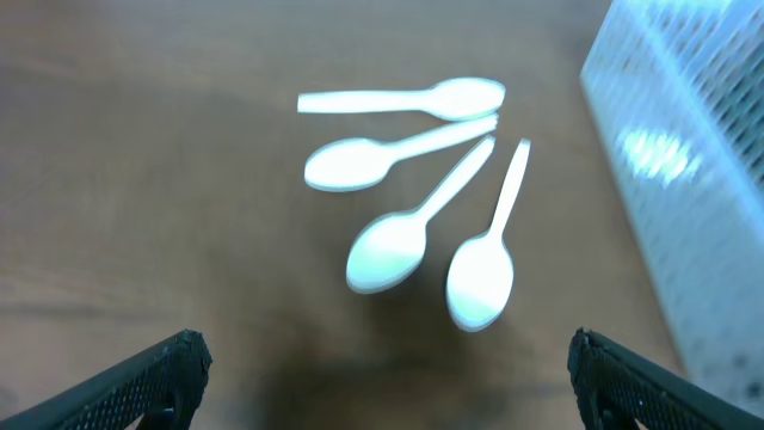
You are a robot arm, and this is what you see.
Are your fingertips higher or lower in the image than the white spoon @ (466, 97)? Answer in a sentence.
In the image, the fingertips appear lower than the white spoon @ (466, 97).
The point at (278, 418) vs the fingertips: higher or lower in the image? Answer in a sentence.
The point at (278, 418) is lower in the image.
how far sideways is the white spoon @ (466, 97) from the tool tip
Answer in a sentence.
The off-center distance of the white spoon @ (466, 97) from the gripper centerline is 7.1 cm right.
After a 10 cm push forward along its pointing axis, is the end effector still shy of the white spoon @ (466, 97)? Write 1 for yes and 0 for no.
1
